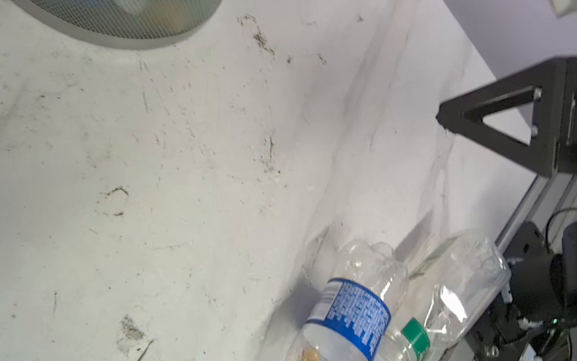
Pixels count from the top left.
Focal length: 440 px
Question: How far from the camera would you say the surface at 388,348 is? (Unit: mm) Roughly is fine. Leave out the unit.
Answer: 361

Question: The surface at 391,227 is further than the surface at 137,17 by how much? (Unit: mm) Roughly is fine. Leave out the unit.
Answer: 122

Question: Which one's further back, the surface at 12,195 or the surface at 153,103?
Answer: surface at 153,103

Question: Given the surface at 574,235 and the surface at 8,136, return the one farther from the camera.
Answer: surface at 574,235

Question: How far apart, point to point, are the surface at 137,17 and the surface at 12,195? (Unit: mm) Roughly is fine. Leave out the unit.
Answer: 146

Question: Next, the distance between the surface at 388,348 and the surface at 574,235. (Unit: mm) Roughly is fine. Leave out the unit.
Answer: 219

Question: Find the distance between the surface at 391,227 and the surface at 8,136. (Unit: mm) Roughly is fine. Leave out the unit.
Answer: 341

